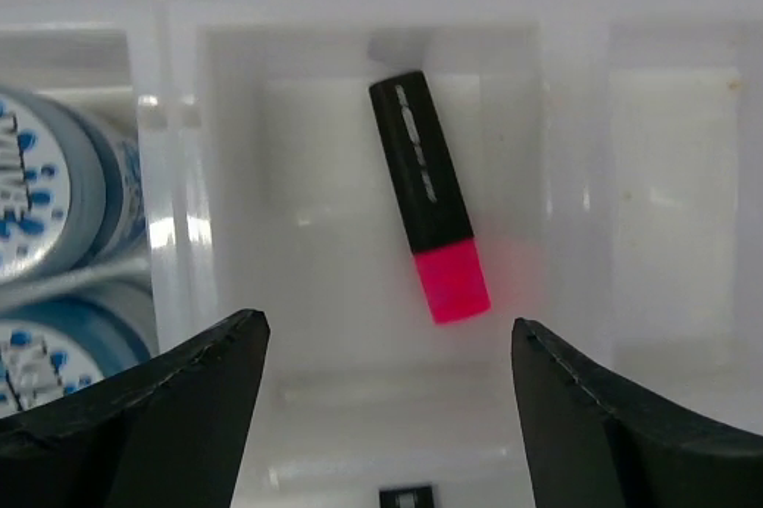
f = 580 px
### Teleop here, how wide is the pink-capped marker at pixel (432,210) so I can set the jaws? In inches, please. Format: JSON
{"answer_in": 1.0}

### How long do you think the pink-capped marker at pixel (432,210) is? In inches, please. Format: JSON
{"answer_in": 4.1}

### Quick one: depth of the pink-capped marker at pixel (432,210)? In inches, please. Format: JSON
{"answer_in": 9.3}

